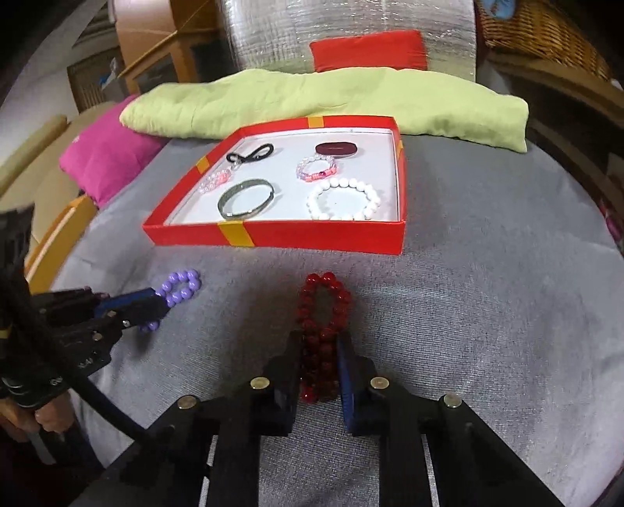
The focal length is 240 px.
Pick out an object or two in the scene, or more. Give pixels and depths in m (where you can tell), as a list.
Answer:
- tray [320, 238]: 0.171 m
- dark red bead bracelet [324, 300]

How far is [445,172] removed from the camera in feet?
0.774

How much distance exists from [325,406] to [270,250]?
0.124 m

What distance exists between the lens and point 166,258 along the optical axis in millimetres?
210

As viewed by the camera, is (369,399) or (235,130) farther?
(235,130)

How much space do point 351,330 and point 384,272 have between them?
0.049m

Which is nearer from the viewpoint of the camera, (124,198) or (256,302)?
(256,302)

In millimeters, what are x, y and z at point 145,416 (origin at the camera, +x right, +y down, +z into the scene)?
(-124, 103, 118)

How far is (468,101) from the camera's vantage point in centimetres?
25.2

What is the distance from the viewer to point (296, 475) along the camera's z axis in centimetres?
9.3

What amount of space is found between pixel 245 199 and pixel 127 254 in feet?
0.562

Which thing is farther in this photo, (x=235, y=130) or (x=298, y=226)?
(x=235, y=130)

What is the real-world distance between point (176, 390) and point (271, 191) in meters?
0.195

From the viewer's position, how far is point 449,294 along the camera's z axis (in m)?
0.142

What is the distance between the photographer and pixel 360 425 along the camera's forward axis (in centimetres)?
6.5

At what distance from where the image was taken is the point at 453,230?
0.177 metres

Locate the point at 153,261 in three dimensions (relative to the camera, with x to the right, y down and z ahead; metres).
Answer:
(-0.173, -0.014, 0.212)

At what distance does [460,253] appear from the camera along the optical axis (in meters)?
0.161
